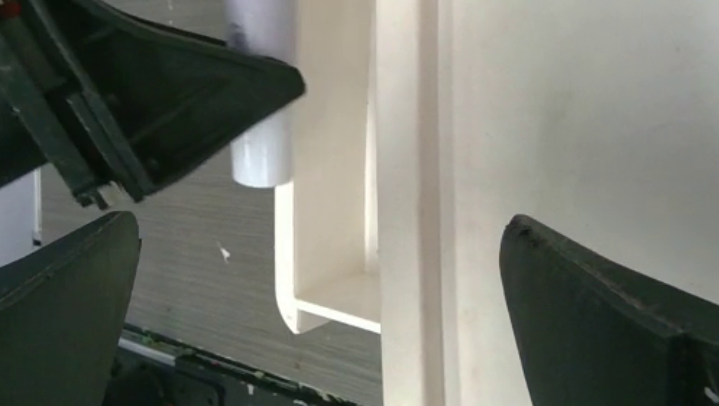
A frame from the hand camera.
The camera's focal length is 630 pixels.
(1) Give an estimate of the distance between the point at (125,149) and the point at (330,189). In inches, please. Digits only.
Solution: 6.0
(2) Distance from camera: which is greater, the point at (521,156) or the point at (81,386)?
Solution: point at (521,156)
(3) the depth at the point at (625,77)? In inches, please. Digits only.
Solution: 5.9
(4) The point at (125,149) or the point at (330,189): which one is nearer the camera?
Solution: point at (125,149)
